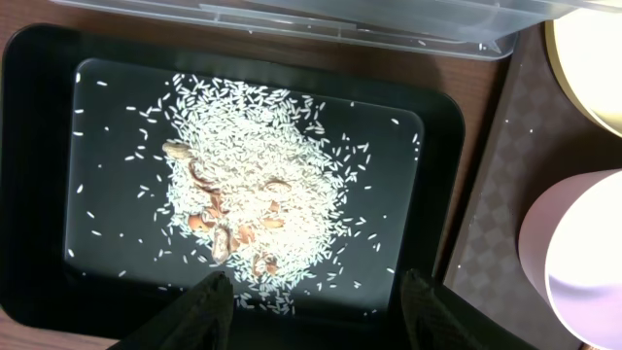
Query: right shift needed to reach the black tray near [98, 309]? (Y/N)
Result: N
Query: Need the left-right offset of the yellow plate near [584, 34] wrt the fingertips.
Result: 18.3 cm to the right
Query: If the gripper moves 30 cm in the direction it points, is it still short of the yellow plate near [584, 34], or not? (Y/N)
Result: N
Query: Please report the distance between the lens and the black tray near [98, 309].
Result: 22.1 cm
